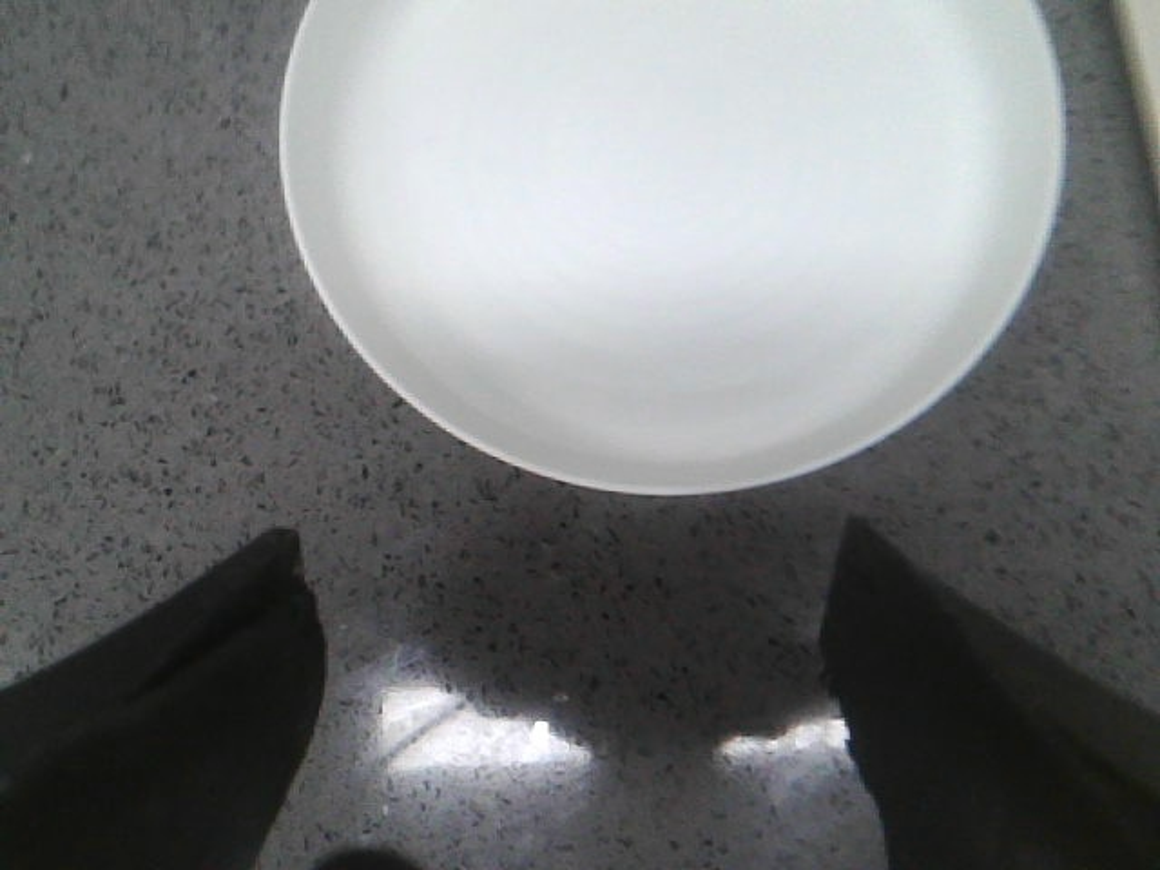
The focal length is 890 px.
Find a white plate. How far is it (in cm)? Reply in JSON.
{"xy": [662, 245], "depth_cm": 22.9}
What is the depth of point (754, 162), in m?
0.23
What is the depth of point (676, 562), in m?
0.21
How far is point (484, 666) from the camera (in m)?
0.21
